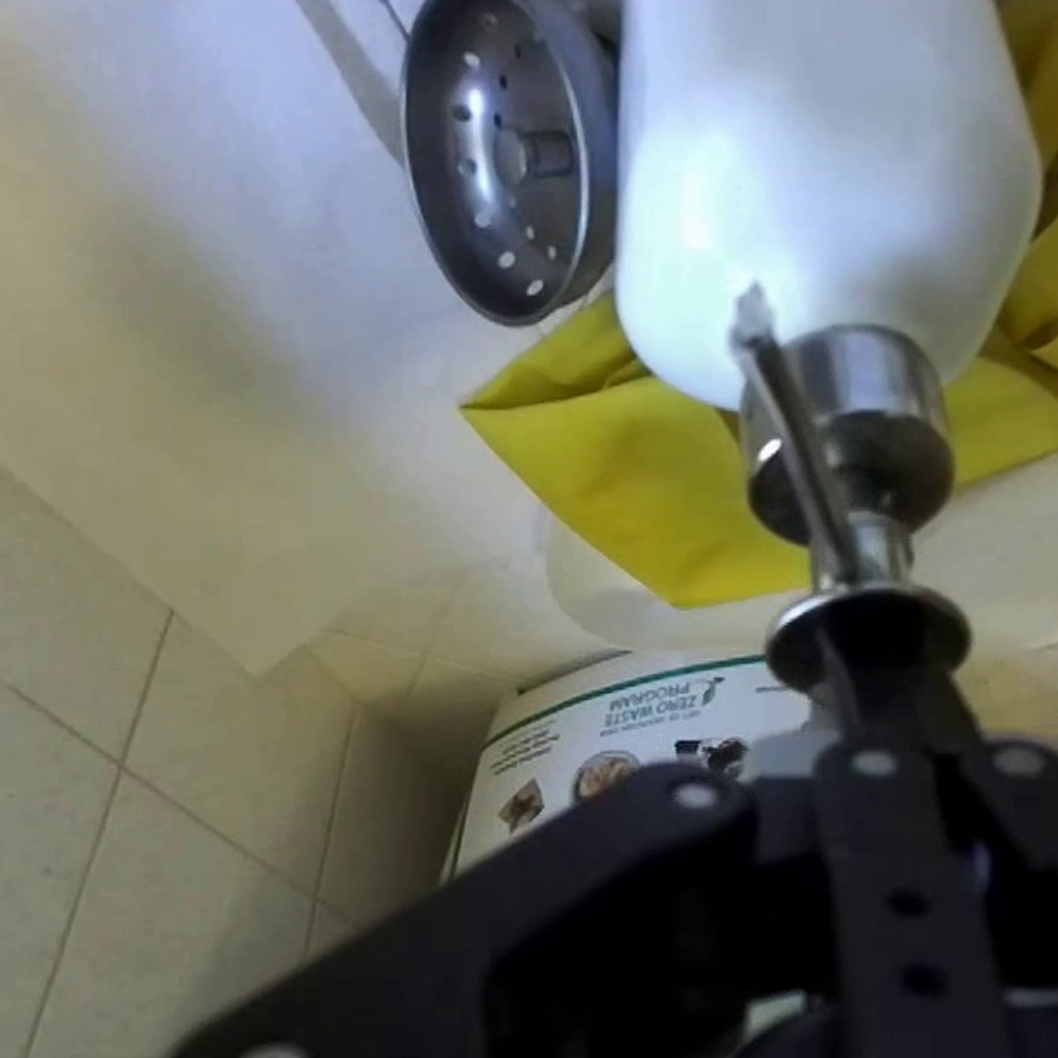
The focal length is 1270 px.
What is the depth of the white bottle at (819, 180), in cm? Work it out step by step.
True size ≈ 6.7 cm
Endpoints: (623, 180), (1039, 180)
Size in the image = 1039 - 623 = 416 px
Distance from the camera = focal length × true size / size in the image = 1270 × 6.7 / 416 = 20.5 cm
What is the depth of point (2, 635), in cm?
38.4
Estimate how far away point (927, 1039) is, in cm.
8.1
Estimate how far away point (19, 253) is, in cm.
35.2
